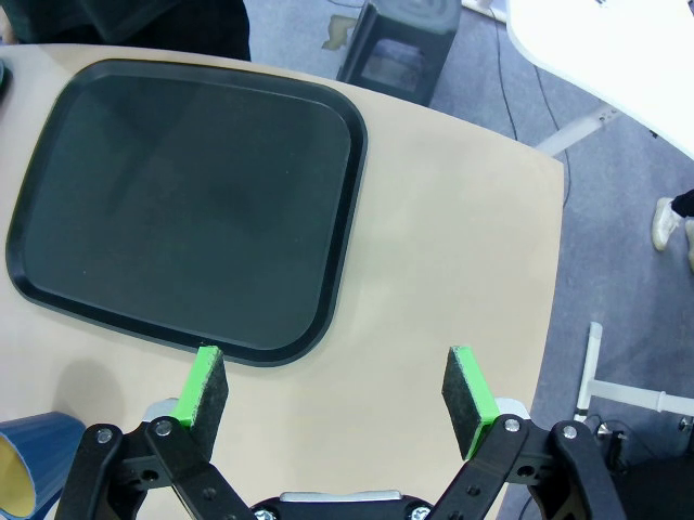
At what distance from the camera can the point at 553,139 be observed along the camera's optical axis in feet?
2.470

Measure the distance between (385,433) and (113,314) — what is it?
0.276 meters

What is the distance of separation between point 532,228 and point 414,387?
0.688 ft

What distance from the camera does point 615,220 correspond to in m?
1.384

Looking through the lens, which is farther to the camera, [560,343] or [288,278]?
[560,343]

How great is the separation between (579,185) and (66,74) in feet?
5.385

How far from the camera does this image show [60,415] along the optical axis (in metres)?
0.280

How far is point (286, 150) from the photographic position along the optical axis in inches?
13.91

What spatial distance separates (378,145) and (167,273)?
234 mm

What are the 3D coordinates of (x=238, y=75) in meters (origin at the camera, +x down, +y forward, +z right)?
(-0.194, 0.349, -0.111)

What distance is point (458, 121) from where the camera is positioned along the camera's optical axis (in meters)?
0.389

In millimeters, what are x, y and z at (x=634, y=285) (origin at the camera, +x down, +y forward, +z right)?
(74, 1371, 1239)

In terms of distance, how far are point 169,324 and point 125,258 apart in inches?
2.97

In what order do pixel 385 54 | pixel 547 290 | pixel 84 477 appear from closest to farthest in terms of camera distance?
1. pixel 84 477
2. pixel 547 290
3. pixel 385 54

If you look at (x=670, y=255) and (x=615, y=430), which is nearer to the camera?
(x=615, y=430)

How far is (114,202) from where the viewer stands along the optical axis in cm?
32.5

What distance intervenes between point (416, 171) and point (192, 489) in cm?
35.0

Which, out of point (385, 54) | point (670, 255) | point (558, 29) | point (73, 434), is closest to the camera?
point (73, 434)

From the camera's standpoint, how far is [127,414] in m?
0.309

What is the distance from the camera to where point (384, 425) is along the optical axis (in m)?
0.343

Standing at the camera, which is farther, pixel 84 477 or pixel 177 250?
pixel 177 250

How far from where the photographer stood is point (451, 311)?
1.193ft

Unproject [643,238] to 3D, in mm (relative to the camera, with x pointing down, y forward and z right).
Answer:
(-133, 1404, 1330)
